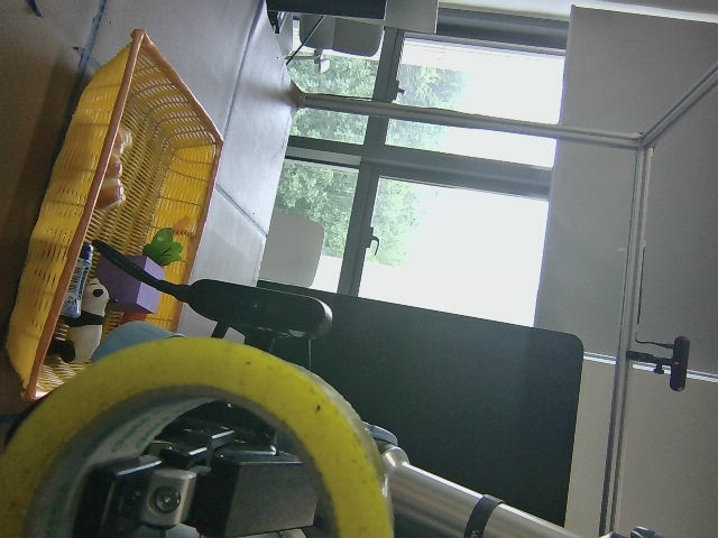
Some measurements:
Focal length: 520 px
* **viewer distance to the spot at (655, 368) (cm):** 126
* **distance camera to the spot at (104, 99) (cm):** 55
* **distance from camera to the spot at (71, 118) (cm):** 57
* **depth order the spot at (219, 172) vs the spot at (98, 95) - farther:** spot at (219, 172)
